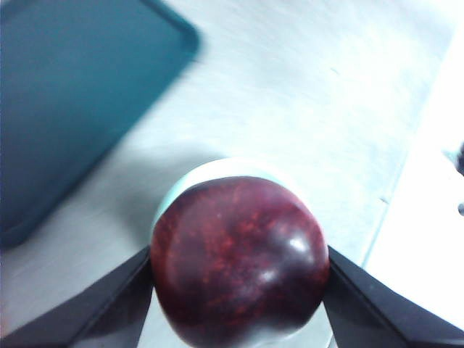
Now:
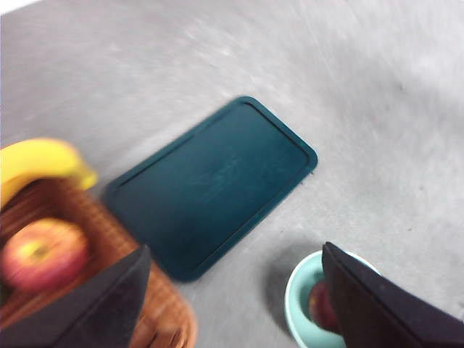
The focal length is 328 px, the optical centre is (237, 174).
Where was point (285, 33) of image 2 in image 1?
out of view
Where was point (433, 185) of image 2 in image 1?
[347, 65]
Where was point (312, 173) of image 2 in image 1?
[195, 61]
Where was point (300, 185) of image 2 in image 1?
[178, 79]
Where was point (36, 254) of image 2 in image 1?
out of view
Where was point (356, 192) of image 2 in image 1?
[255, 82]
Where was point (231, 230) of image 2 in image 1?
[77, 154]
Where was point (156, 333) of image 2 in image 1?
out of view
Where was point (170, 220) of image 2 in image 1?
out of view
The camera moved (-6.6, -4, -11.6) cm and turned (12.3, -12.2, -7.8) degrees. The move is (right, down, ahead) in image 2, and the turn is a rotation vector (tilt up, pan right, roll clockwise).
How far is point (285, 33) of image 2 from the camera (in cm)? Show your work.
Match in image 1: out of view, so can't triangulate
Depth by eye: about 60.4 cm
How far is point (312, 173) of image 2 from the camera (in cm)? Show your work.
Match in image 1: (195, 61)
Lens distortion: small
Without the rotation = (195, 61) rotated by (-12.3, 12.2, 7.8) degrees = (276, 136)
Disparity in y = 136 - 173 = -37 px
Pixels from centre = 136 - 174 = -38 px
Depth = (focal length * move down - pixels from centre * move ahead) / disparity = (328 * (-4) - (-38) * (-11.6)) / (-37) = (-1312 - 440.8) / (-37) = -1752.8 / (-37) = 47.4 cm
